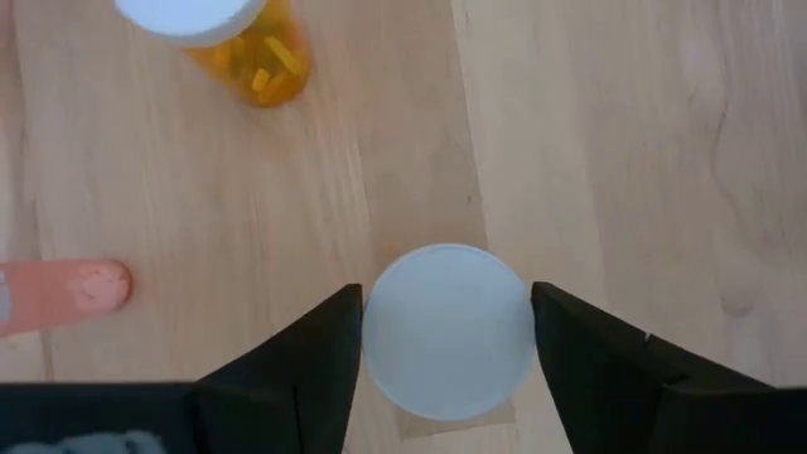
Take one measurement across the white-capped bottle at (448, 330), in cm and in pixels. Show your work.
Real size ≈ 4.5 cm
Edges: (448, 244), (448, 420)
Size in pixels = 420 - 244 = 176 px
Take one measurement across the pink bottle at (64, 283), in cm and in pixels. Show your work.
Real size ≈ 2.2 cm
Edges: (64, 259), (66, 322)
Size in pixels = sqrt((66 - 64)^2 + (322 - 259)^2) = 63 px
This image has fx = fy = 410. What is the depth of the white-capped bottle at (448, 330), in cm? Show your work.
Distance from the camera = focal length * real size / size in pixels = 410 * 4.5 / 176 = 10.5 cm
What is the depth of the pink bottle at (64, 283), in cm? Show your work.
Distance from the camera = focal length * real size / size in pixels = 410 * 2.2 / 63 = 14.3 cm
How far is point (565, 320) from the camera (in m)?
0.084
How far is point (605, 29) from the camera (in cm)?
17.4
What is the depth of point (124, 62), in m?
0.174
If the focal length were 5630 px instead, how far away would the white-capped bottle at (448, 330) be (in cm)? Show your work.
Distance from the camera = focal length * real size / size in pixels = 5630 * 4.5 / 176 = 143.9 cm
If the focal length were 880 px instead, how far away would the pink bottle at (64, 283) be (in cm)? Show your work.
Distance from the camera = focal length * real size / size in pixels = 880 * 2.2 / 63 = 30.7 cm
